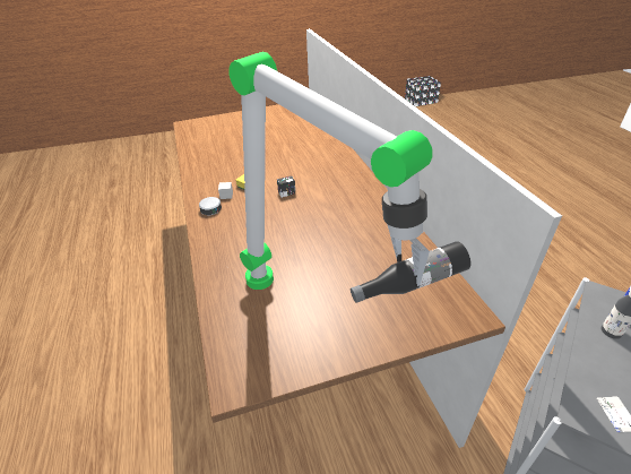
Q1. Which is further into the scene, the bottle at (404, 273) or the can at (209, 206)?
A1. The farther one is the can.

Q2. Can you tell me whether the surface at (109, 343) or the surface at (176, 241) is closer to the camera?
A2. Pretty sure it's the surface at (109, 343).

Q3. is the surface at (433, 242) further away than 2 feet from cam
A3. Yes

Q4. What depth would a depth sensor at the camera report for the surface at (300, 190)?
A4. That's 5.6 feet.

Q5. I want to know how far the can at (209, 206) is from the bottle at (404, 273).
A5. About 3.3 feet, straight-line.

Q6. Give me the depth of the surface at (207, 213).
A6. I'd say 5.2 feet.

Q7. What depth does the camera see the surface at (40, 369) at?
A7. I'd estimate 6.4 feet.

